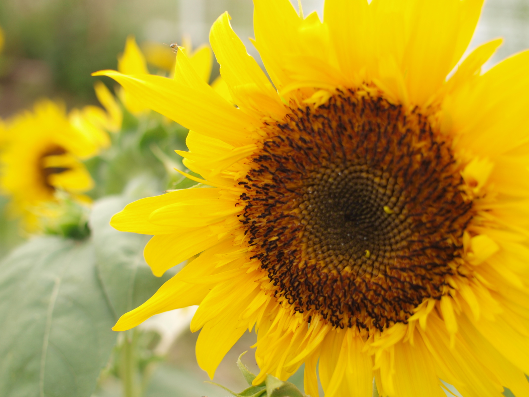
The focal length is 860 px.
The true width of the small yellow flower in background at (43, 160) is 102mm.
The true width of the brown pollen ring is 84mm.
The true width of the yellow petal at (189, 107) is 17mm.
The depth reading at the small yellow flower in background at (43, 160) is 688mm.
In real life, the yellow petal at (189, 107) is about 60mm long.
